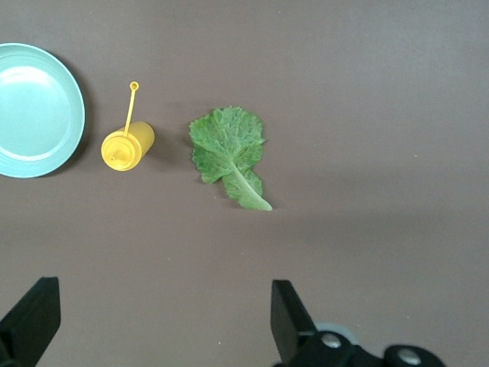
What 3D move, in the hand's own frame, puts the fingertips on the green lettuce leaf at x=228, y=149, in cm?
6.7cm right; 2.6cm up; 38.3cm forward.
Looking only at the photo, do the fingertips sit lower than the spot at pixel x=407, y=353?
No.
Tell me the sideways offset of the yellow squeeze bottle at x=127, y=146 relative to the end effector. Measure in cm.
6.1cm left.
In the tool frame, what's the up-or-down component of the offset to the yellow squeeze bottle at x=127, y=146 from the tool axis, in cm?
4.3cm up.
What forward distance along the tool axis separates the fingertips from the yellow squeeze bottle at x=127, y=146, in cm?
~25.4cm.
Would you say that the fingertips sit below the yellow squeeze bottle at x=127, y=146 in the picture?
Yes.
